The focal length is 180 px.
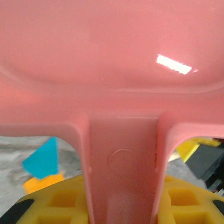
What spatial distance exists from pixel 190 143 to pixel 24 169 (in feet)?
0.981

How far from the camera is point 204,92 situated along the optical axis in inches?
2.80

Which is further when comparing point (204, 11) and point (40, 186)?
point (40, 186)

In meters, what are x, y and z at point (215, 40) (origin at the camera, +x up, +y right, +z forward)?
(0.029, 0.042, 0.073)

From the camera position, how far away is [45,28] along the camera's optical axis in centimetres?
7.5

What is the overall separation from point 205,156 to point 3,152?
1.129 ft

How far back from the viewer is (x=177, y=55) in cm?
7.5

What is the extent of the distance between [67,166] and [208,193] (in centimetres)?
36.2

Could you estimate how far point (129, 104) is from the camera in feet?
0.203

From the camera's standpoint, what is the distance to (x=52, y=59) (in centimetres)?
7.9

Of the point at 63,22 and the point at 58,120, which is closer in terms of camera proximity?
the point at 58,120

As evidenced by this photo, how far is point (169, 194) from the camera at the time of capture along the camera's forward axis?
0.224 ft

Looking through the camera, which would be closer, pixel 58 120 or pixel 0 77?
pixel 58 120

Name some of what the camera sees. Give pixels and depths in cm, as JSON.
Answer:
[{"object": "handle", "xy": [124, 158], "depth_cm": 5.7}, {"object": "cyan scrap", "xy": [43, 158], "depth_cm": 37.2}, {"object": "orange scrap", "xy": [43, 183], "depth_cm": 35.8}]

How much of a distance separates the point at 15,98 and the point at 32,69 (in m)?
0.019

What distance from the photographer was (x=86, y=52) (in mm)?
77

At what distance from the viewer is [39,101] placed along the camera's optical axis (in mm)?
65

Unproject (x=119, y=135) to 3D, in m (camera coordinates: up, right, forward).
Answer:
(-0.007, 0.002, 0.055)
